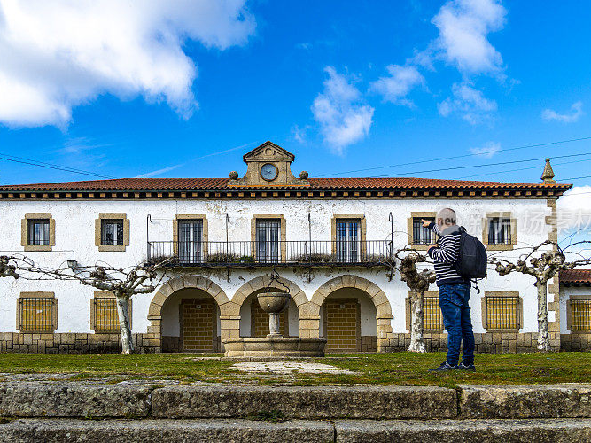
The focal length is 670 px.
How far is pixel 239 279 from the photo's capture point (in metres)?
23.6

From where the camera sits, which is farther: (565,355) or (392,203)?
(392,203)

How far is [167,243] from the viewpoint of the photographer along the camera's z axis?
23.6 meters

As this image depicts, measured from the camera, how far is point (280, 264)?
23229 millimetres

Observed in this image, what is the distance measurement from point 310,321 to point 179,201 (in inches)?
248

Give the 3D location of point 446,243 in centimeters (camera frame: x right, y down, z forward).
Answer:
(140, 20, 629)

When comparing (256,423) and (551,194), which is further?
(551,194)

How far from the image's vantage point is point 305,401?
4.35 meters

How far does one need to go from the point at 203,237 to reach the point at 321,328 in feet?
18.0

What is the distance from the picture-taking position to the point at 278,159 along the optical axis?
79.7ft

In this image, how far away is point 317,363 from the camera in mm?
8745

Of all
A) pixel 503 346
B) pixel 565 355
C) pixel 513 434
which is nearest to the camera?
pixel 513 434

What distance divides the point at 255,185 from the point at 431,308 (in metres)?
7.57

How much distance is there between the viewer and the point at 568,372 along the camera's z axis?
5673mm

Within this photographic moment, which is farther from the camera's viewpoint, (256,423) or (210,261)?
(210,261)

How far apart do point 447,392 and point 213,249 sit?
777 inches

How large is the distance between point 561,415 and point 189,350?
21.2 m

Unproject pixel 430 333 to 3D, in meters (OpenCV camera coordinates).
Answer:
(4.67, 3.89, 23.53)

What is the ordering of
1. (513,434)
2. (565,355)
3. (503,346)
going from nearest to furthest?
1. (513,434)
2. (565,355)
3. (503,346)

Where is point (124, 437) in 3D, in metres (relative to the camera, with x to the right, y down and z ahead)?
(-1.04, 1.31, 4.07)

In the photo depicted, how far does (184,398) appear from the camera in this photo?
4380 mm

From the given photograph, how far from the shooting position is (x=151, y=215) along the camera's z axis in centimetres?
2381

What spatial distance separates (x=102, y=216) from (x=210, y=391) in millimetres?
20328
